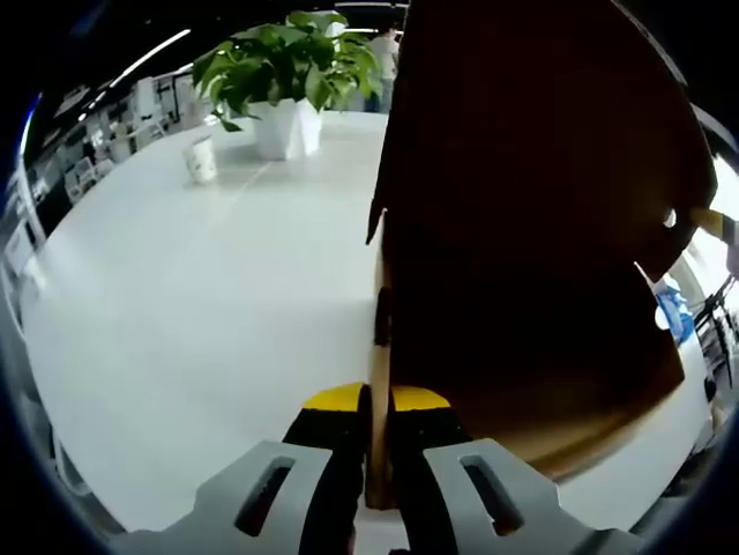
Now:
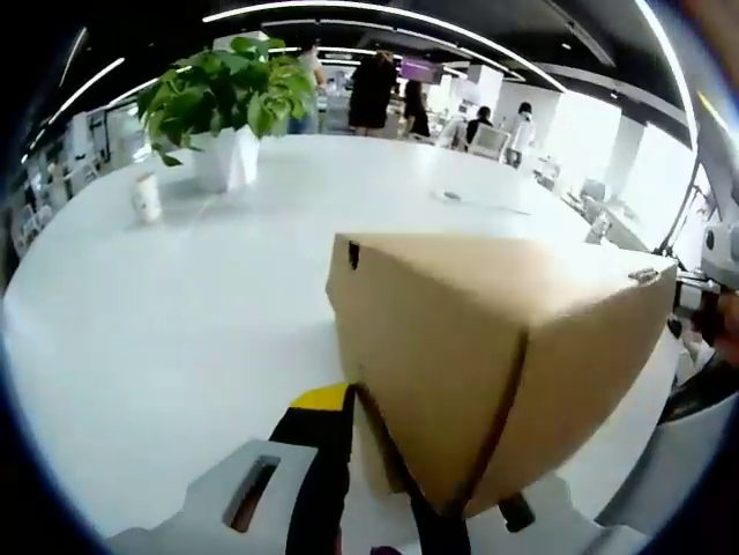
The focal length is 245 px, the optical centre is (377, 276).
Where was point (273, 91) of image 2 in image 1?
[337, 66]
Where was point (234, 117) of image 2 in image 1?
[295, 89]
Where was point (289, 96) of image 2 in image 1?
[354, 72]
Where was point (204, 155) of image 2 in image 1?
[263, 123]
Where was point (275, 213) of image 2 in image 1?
[332, 186]
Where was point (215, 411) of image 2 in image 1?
[229, 378]
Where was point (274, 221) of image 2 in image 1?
[329, 194]
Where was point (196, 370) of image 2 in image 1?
[221, 335]
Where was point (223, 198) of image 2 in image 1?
[280, 166]
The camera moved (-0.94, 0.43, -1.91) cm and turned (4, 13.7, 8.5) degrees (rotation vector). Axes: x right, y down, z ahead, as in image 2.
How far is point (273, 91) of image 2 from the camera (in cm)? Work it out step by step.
In image 1: (337, 66)
Lens distortion: too large to triangulate
Estimated depth ~ 33.6 cm
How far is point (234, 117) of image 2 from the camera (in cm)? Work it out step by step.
In image 1: (295, 89)
Lens distortion: too large to triangulate
Estimated depth ~ 29.2 cm
